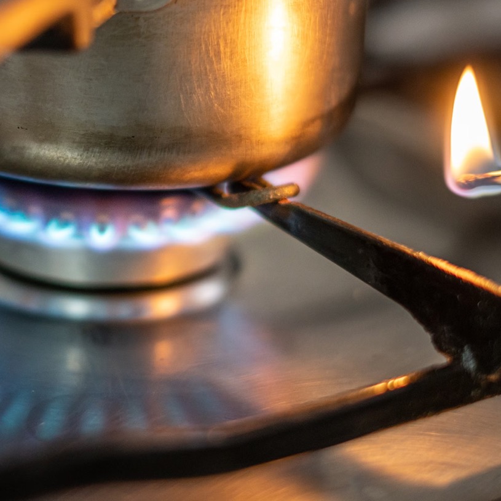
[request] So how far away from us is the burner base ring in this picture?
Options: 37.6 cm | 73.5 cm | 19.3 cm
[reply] 37.6 cm
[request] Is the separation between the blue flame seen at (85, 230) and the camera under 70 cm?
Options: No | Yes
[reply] Yes
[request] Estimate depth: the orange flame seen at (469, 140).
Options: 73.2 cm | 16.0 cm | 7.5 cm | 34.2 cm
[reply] 34.2 cm
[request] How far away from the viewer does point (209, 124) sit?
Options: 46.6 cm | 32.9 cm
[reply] 32.9 cm
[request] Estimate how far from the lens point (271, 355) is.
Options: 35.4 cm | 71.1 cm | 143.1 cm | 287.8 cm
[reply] 35.4 cm
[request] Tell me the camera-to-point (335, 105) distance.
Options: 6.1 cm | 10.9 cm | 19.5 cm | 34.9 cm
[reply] 34.9 cm
